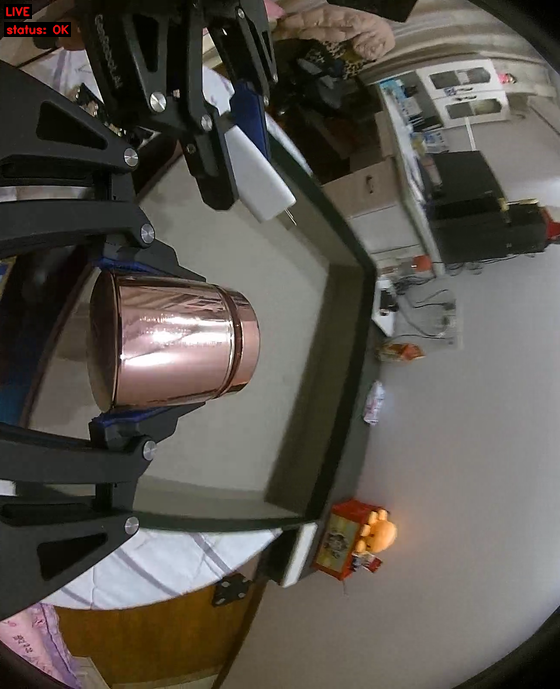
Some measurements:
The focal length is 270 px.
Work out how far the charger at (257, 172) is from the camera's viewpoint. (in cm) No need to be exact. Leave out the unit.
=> 10
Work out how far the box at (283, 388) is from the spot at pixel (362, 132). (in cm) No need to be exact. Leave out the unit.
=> 237
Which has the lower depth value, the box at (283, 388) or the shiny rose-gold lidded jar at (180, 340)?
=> shiny rose-gold lidded jar
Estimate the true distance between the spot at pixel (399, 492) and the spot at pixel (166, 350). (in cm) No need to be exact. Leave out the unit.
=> 120
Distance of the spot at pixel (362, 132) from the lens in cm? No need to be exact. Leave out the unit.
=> 160
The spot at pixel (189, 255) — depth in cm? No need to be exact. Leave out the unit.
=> 18
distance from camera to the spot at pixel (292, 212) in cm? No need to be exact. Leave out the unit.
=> 24
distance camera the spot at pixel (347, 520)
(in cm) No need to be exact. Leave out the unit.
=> 80
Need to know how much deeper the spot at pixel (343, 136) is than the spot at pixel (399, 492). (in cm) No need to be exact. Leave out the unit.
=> 81
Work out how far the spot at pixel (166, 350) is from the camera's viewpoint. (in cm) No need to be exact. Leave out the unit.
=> 8
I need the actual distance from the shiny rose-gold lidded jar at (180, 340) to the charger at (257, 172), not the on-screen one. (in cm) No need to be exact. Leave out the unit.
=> 8
